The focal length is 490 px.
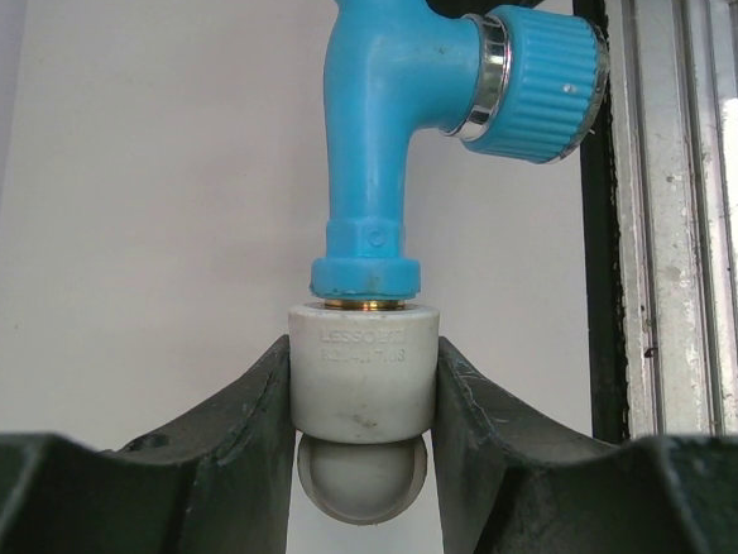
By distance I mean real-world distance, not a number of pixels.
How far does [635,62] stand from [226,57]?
14.71 inches

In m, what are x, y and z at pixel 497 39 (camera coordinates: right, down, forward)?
(0.031, -0.057, 0.119)

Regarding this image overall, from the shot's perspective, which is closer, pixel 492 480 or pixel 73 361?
pixel 492 480

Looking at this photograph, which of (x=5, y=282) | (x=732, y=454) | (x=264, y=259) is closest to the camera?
(x=732, y=454)

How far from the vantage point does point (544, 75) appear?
118 mm

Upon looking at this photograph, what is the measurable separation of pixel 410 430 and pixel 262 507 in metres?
0.036

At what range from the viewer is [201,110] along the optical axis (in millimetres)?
506

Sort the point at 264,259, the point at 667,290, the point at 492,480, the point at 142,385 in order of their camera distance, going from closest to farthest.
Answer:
1. the point at 492,480
2. the point at 667,290
3. the point at 264,259
4. the point at 142,385

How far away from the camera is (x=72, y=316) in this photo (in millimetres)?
542

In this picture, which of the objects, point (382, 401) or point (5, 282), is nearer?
point (382, 401)

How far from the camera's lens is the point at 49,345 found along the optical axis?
55.1cm

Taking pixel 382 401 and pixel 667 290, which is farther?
pixel 667 290

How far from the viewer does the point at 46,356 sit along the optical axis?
0.552m

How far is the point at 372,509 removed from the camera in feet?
0.375

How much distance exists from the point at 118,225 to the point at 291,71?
251mm

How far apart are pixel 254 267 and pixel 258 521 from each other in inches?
14.38

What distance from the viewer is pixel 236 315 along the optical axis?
445 mm

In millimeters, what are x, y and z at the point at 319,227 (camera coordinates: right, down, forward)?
(-43, -43, 423)

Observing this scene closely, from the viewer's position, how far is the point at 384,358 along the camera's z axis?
0.109 m

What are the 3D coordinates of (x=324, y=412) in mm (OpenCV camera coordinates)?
(-10, 31, 111)

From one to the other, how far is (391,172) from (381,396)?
0.171ft

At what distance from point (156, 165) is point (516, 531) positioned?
541 millimetres

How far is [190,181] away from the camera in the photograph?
496 millimetres
